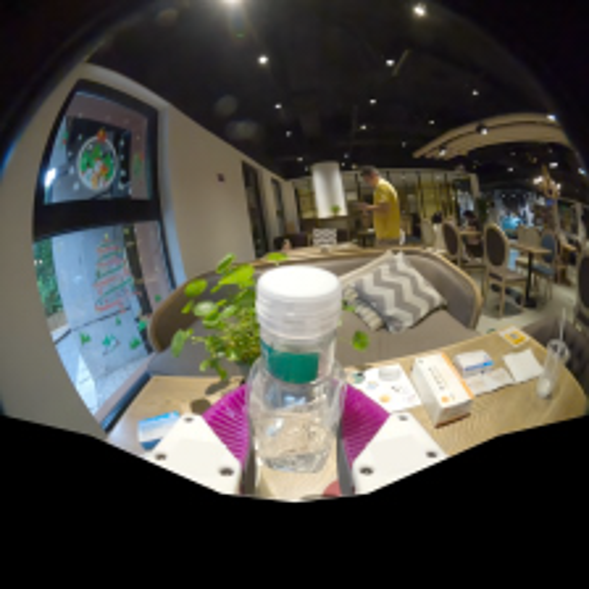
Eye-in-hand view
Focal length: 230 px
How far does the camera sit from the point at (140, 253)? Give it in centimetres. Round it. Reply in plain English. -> Relative to the camera, the point at (140, 253) sits at a depth of 128 centimetres.
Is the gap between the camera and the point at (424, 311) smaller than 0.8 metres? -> No
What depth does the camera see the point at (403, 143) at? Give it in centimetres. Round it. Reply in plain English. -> The point at (403, 143) appears at a camera distance of 389 centimetres.
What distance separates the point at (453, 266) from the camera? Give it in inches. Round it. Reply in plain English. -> The camera is separated from the point at (453, 266) by 42 inches.
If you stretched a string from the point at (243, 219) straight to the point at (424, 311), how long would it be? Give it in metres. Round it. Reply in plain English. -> Straight-line distance, the point at (243, 219) to the point at (424, 311): 2.77 metres.
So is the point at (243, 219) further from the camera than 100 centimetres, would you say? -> Yes
